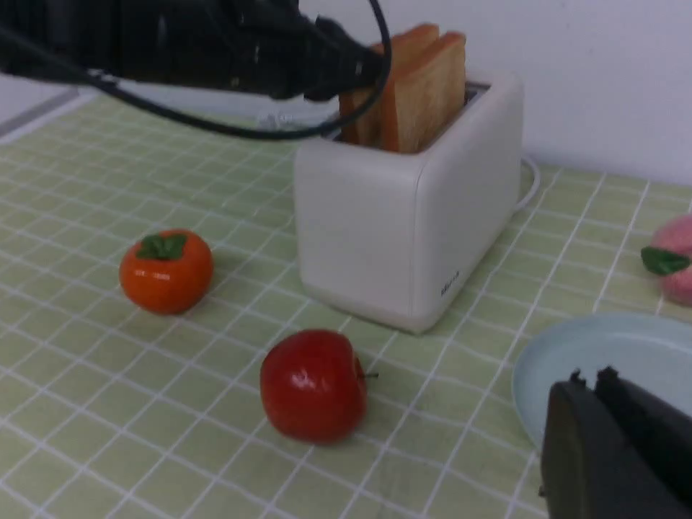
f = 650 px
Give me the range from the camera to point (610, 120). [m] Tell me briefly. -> Point (610, 120) sits 0.751 metres from the camera.
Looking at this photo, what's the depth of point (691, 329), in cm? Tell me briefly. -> Point (691, 329) sits 52.8 centimetres from the camera.
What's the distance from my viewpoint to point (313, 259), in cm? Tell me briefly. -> Point (313, 259) appears at a camera distance of 56.7 centimetres.
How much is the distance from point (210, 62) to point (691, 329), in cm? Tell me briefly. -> Between point (210, 62) and point (691, 329), the distance is 41.9 centimetres.
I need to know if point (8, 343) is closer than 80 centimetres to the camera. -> yes
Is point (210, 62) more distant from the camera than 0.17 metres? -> yes
